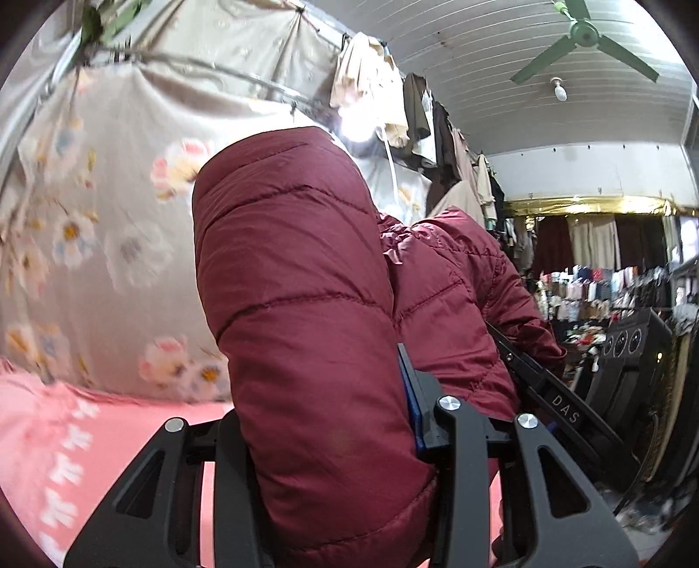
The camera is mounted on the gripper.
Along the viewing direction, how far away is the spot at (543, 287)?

Its depth is about 157.1 inches.

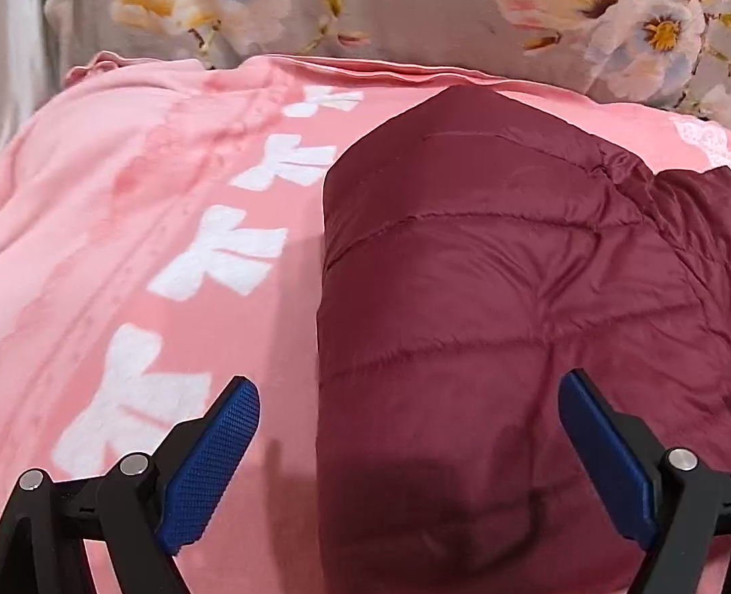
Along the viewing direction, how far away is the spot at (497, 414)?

Its depth is about 5.0 inches.

